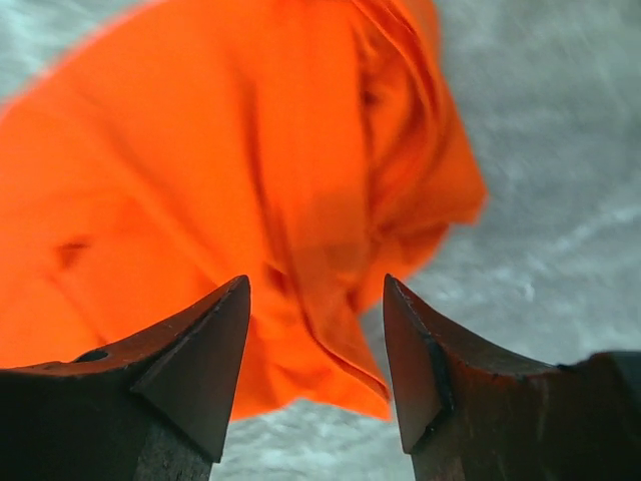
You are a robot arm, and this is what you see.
Give the depth of the spot at pixel 335,462 relative to the camera.
Options: 12.5cm | 25.7cm

25.7cm

depth of the spot at pixel 113,95
Options: 17.7cm | 31.4cm | 56.0cm | 9.9cm

17.7cm

Need to know how much deeper the spot at pixel 543,181 is than the spot at pixel 55,71.
Options: 1.7cm | 2.9cm

2.9cm

How far is the spot at pixel 394,76 from me, looking through this camera?
Options: 16.9cm | 9.3cm

16.9cm

Is distance camera to the spot at pixel 50,292 smaller than 30cm?
Options: Yes | No

Yes

